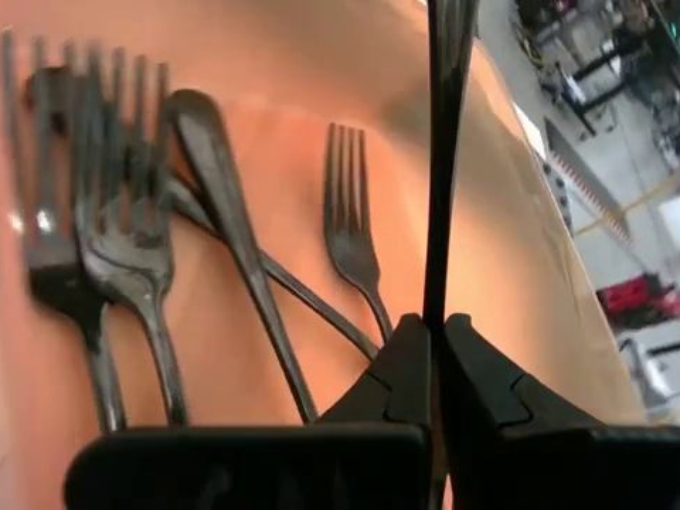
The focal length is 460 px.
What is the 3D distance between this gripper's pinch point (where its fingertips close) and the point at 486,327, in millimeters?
120

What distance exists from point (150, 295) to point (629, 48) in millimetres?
4814

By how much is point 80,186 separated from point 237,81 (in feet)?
0.271

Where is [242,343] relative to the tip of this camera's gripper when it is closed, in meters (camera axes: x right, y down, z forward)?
(-0.052, 0.009, 0.040)

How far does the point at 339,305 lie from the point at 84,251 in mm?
84

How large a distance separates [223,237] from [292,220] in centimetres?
2.8

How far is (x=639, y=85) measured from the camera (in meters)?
3.817

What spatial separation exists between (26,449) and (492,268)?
7.75 inches

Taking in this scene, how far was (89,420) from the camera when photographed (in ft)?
0.369

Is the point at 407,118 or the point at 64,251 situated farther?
the point at 407,118

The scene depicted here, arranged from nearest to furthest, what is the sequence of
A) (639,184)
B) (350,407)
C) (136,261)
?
(350,407) → (136,261) → (639,184)

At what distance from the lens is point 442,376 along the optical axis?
8.5 cm

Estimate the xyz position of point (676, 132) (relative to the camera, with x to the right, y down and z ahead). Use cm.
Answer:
(303.9, -111.1, 381.1)

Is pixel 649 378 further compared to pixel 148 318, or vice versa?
pixel 649 378

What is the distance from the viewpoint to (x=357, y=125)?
23.4cm

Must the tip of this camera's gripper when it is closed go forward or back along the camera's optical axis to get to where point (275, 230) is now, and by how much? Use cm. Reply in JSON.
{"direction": "forward", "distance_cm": 5.9}

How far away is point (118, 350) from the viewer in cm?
12.6

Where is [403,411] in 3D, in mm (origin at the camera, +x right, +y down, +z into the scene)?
(9, 21, 61)

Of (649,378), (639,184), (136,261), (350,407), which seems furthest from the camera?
(639,184)

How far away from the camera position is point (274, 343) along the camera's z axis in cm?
15.1

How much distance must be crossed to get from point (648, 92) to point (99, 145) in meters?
4.843

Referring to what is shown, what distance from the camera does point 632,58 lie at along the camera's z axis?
12.349 feet

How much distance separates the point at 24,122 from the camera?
131 mm

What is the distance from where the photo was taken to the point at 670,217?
3.945 meters

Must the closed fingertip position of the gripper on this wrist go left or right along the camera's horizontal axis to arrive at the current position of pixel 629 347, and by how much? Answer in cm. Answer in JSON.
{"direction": "right", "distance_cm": 175.0}

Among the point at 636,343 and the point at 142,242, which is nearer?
the point at 142,242

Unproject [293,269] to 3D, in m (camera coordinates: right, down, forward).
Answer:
(-0.016, 0.005, 0.165)
